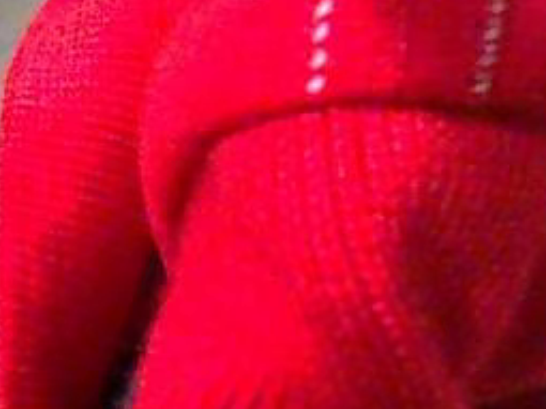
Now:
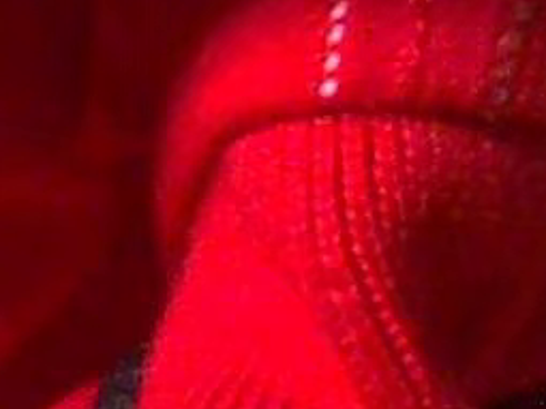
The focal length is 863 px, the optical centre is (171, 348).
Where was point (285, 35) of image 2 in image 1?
moved
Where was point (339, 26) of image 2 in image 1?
moved
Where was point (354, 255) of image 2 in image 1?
moved
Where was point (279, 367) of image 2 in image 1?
moved
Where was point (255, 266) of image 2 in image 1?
moved
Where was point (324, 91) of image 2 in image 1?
moved
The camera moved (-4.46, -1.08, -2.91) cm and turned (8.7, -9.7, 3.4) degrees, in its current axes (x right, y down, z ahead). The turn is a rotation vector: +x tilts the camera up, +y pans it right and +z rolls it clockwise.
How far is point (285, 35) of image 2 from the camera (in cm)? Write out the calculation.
Match in image 1: it moved, so can't triangulate
Estimated depth ≈ 5.4 cm
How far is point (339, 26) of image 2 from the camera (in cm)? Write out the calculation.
Match in image 1: it moved, so can't triangulate
Estimated depth ≈ 5.2 cm
